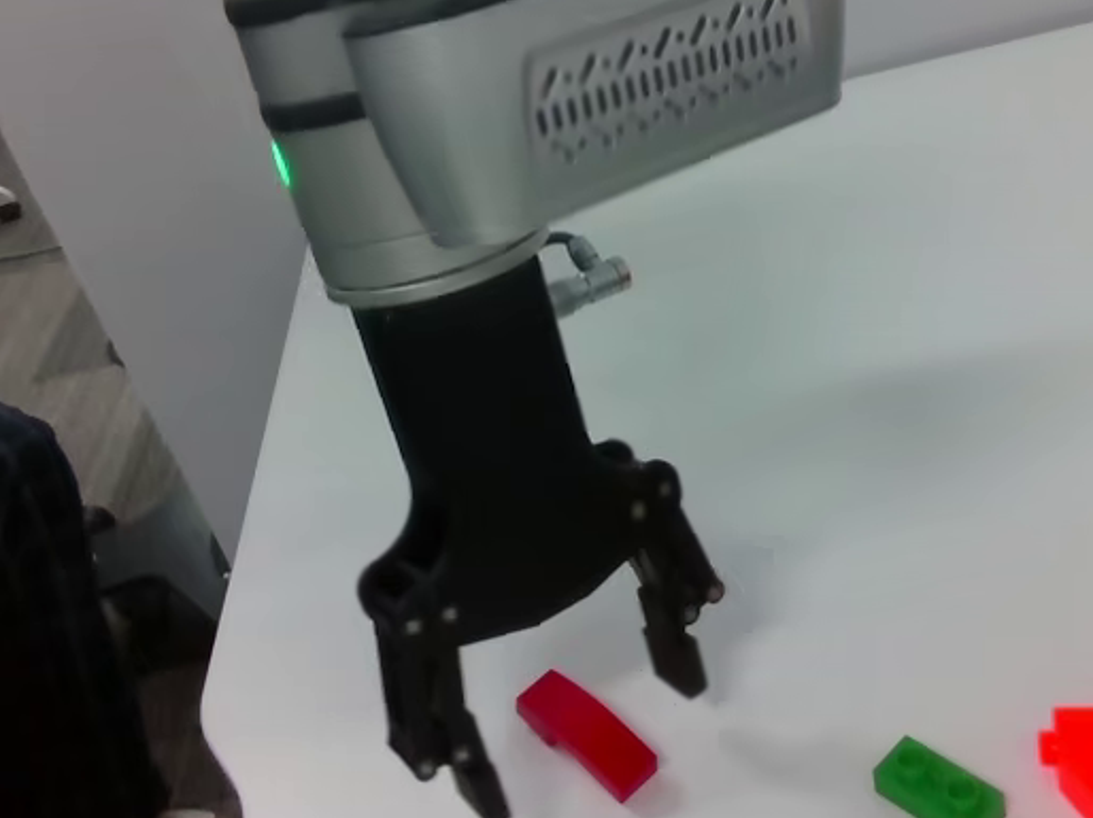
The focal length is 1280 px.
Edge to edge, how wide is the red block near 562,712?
0.6 inches
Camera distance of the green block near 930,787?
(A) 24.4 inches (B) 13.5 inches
(B) 13.5 inches
